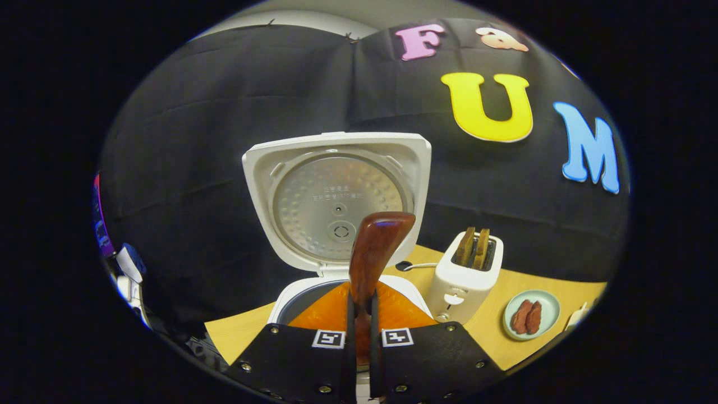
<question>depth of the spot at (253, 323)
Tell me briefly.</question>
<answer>Along the camera's viewing axis, the spot at (253, 323) is 301 mm out.</answer>
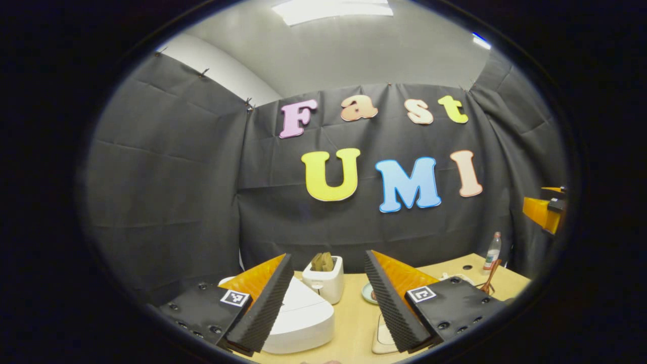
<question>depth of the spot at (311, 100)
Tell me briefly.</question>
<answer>Along the camera's viewing axis, the spot at (311, 100) is 1116 mm out.</answer>
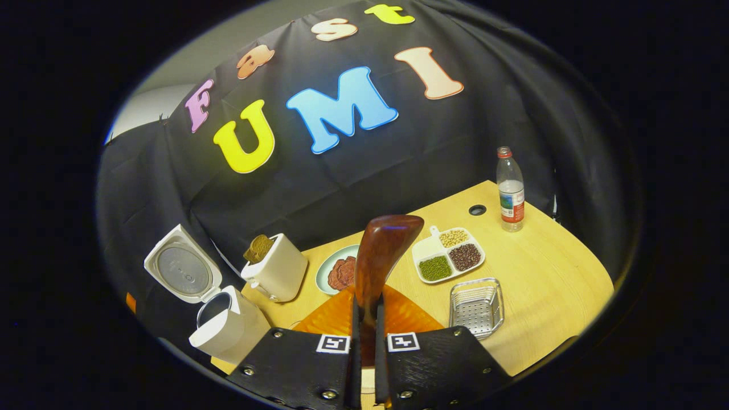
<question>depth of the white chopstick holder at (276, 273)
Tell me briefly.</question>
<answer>Along the camera's viewing axis, the white chopstick holder at (276, 273) is 461 mm out.</answer>
